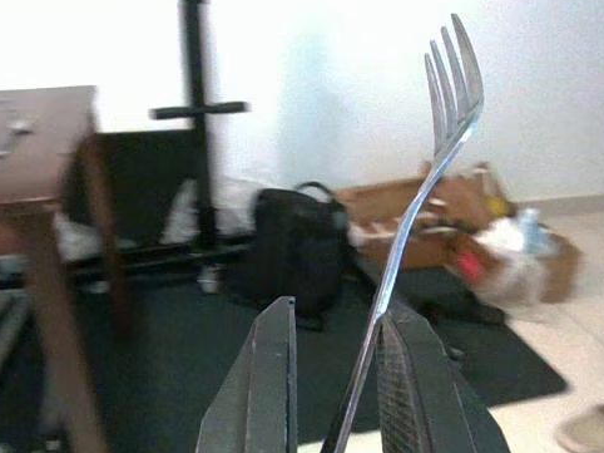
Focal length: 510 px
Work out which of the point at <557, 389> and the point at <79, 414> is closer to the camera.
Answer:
the point at <79, 414>
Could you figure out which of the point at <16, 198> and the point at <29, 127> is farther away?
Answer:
the point at <29, 127>
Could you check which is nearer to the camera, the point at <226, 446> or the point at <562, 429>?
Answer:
the point at <226, 446>
